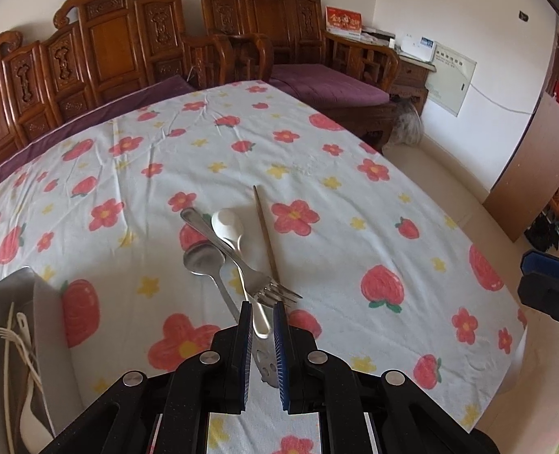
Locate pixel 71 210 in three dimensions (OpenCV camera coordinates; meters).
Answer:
(-0.299, -0.032, 0.271)

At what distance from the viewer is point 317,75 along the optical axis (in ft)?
3.220

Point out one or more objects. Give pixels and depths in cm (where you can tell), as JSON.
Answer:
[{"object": "brown chopstick", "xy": [264, 226], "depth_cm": 27.2}, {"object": "metal spoon", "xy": [205, 259], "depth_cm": 23.6}, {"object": "flowered cloth", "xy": [345, 213], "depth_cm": 29.6}, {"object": "metal fork", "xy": [264, 288], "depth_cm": 21.4}, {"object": "grey tray", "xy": [46, 324]}, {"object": "white ceramic spoon", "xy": [227, 222], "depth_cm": 25.0}]

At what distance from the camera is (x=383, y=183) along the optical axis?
1.134 ft

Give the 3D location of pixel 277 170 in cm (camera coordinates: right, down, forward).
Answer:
(-0.2, -7.8, 34.0)

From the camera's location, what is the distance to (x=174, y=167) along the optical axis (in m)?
0.334

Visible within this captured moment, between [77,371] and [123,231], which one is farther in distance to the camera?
[123,231]

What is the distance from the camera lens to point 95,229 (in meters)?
0.254

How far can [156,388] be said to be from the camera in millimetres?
62

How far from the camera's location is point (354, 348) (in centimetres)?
19.4

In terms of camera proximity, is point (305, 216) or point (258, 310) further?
point (305, 216)

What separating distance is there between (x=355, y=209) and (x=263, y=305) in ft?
0.563

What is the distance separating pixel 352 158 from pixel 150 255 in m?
0.320

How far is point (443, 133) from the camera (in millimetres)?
1335

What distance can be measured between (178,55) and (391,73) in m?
0.992

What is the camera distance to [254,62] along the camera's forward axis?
74.4cm

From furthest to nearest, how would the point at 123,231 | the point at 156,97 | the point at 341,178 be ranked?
the point at 156,97 > the point at 341,178 > the point at 123,231

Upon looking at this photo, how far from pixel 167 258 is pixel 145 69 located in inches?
43.49
